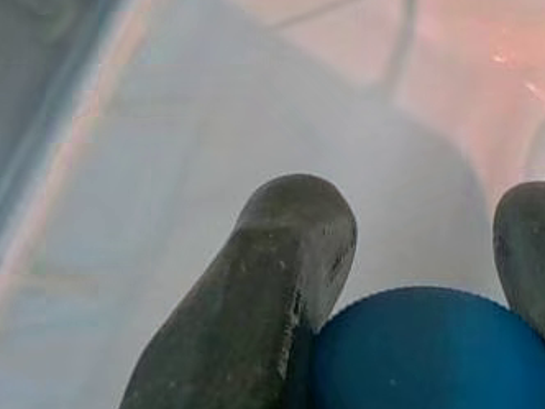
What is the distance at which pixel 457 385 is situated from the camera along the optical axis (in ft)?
0.23

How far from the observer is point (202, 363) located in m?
0.06

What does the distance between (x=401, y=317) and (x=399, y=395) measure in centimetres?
1.1

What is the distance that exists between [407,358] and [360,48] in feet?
0.79

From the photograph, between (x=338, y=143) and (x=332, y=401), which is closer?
(x=332, y=401)

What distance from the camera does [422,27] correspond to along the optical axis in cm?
30.9

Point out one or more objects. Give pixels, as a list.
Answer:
- blue-capped clear plastic water bottle (435, 408)

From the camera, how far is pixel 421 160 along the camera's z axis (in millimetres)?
309

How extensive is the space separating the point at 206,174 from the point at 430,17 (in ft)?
0.44

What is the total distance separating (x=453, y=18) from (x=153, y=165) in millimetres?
161

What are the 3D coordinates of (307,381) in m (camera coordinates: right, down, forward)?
(0.004, 0.019, 0.074)

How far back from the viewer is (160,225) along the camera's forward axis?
0.844 feet

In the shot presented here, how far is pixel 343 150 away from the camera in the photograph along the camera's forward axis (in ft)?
0.97

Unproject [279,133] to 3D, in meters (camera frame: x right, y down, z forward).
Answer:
(0.003, -0.030, 0.282)

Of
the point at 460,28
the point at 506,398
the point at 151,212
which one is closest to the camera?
the point at 506,398

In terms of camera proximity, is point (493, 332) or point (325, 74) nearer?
point (493, 332)

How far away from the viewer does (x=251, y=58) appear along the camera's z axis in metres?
0.28

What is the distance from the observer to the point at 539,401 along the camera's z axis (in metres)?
0.07
